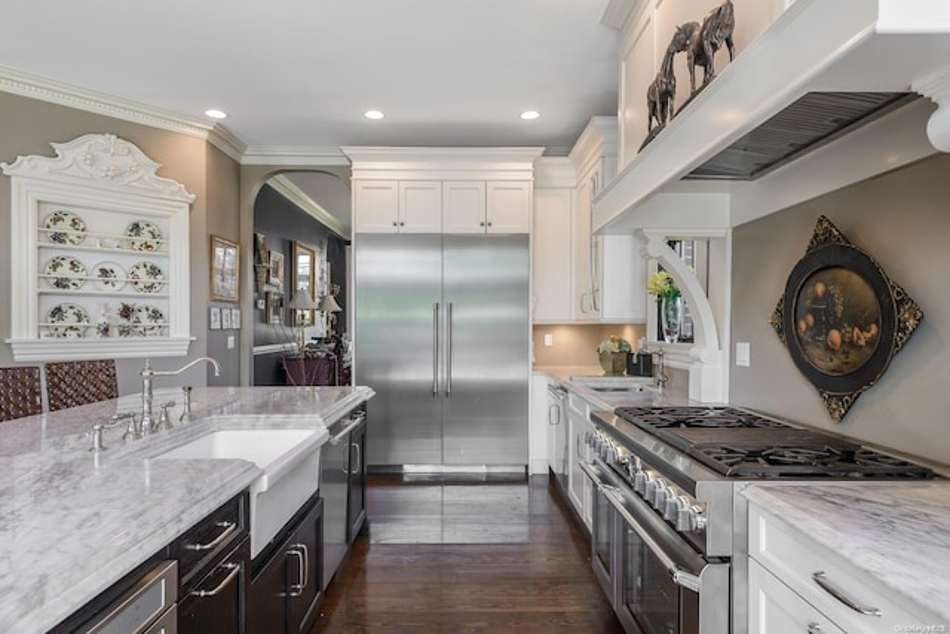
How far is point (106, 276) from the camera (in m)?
3.906
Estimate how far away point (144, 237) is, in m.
4.047
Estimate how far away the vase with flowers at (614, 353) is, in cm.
405.9
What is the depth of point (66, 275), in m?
3.712
